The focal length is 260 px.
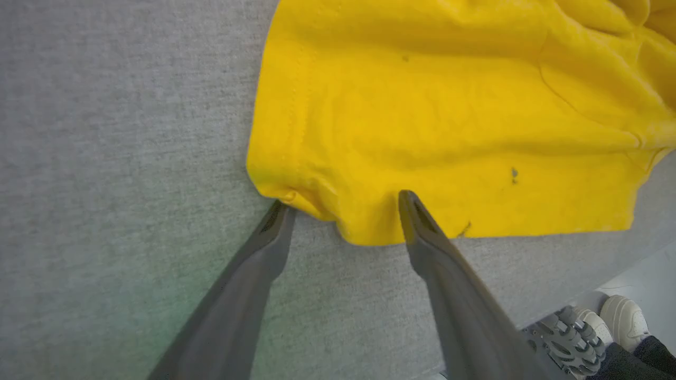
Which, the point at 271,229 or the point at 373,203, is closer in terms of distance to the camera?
the point at 271,229

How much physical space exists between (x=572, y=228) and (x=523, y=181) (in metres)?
0.052

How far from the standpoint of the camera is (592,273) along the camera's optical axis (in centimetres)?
16.1

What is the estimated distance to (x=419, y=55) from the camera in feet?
0.371

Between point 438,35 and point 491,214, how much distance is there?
0.090 meters

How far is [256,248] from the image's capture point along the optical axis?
0.246 ft

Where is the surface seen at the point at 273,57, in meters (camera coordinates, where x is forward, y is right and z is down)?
(0.096, -0.024, -0.046)

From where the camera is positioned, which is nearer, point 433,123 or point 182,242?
point 182,242

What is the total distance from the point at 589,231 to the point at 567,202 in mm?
31

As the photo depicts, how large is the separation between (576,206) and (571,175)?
19 mm

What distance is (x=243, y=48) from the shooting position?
0.098m

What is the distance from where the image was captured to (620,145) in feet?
0.472

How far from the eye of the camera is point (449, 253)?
2.83 inches

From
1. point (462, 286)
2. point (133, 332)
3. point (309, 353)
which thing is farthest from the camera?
point (309, 353)

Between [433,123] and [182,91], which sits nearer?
[182,91]

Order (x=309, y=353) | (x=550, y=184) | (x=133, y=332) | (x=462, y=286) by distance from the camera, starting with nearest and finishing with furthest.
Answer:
(x=462, y=286) → (x=133, y=332) → (x=309, y=353) → (x=550, y=184)

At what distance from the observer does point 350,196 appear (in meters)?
0.099

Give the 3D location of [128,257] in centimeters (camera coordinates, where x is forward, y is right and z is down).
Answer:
(8.5, -7.1, 2.7)

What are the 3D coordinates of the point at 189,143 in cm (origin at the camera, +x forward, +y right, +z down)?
(9.2, -5.3, -1.3)

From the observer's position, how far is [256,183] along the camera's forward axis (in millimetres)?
95

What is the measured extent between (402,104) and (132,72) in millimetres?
103

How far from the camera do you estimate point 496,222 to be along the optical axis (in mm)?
132

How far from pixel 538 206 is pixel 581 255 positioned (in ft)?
0.194
